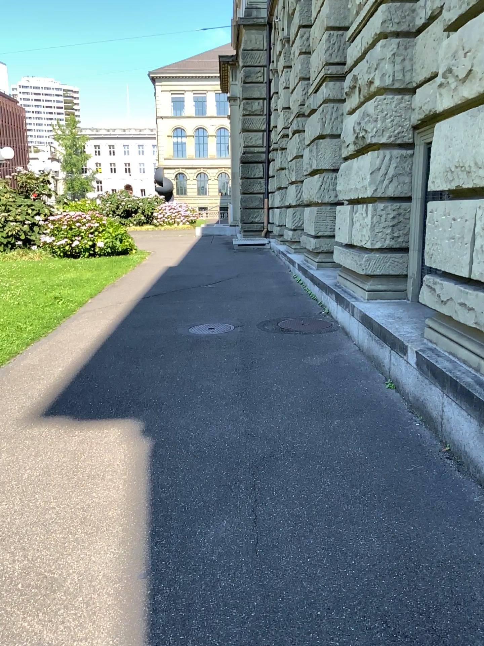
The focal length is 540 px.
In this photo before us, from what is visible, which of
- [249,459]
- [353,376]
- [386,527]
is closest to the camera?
[386,527]

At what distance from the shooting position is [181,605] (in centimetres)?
203

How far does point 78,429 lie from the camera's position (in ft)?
12.0

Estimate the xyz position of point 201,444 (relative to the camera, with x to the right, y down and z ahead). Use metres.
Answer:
(-0.25, 0.80, 3.37)

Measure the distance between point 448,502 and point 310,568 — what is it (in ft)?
2.77

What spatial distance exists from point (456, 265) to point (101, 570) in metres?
2.60

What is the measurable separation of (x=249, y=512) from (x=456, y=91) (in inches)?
106

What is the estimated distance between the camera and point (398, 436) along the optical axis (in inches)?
131

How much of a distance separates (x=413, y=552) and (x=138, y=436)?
6.19ft

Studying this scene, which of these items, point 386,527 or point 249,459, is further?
point 249,459

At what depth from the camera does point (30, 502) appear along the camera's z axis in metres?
2.76

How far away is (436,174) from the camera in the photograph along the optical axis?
3.44m

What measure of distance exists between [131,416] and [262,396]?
99 cm

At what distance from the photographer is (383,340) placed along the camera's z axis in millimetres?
4750

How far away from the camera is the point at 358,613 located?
1.95m

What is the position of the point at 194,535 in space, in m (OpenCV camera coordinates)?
(-0.21, 1.00, 2.46)

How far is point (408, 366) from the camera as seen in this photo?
3.92 metres

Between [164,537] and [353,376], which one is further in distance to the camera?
[353,376]

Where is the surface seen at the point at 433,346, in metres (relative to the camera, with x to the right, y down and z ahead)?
(1.30, 0.20, 3.62)

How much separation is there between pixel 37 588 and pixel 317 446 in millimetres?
1719

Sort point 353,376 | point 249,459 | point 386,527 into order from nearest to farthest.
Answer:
point 386,527
point 249,459
point 353,376

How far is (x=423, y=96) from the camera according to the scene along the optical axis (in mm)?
4699
